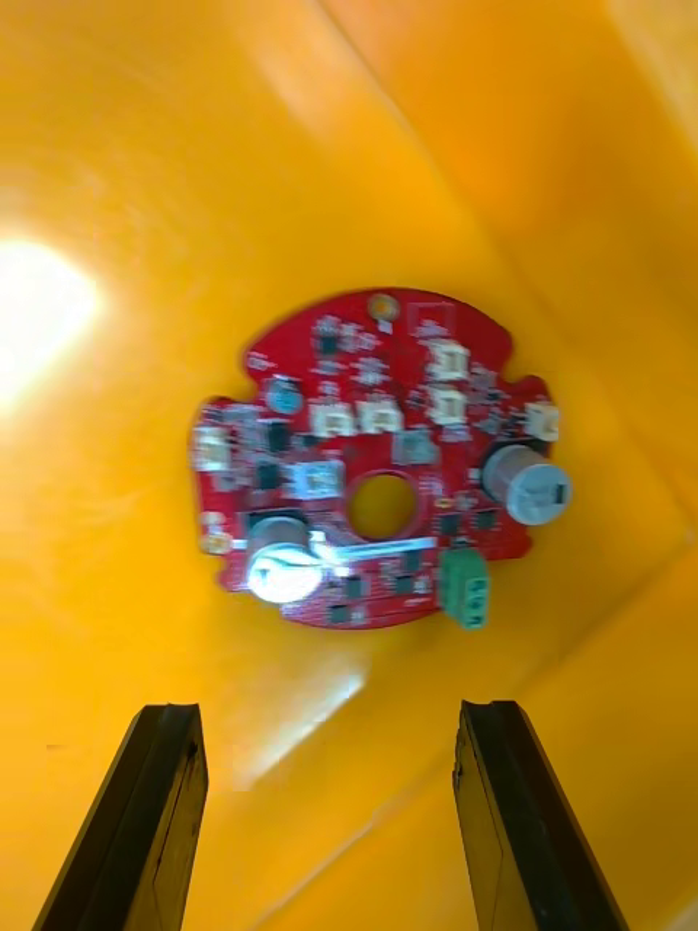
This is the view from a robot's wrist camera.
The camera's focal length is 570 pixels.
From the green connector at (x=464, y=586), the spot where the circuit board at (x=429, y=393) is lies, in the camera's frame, 1 cm to the left, 5 cm up and 1 cm back.
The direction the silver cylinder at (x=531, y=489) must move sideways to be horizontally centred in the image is left.
